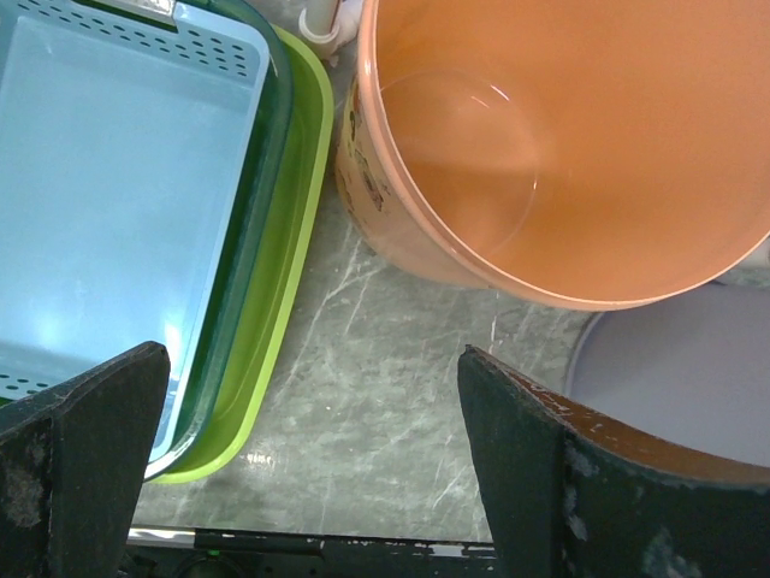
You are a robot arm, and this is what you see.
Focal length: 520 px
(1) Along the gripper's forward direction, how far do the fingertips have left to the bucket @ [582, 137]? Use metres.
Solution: 0.289 metres
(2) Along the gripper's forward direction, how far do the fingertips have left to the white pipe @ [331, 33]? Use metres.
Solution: 0.351 metres
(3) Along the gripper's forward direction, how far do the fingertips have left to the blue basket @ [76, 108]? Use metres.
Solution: 0.281 metres
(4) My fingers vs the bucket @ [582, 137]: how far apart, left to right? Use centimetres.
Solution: Right 21.0 centimetres
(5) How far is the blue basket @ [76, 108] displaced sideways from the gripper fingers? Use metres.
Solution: Left 0.195 metres
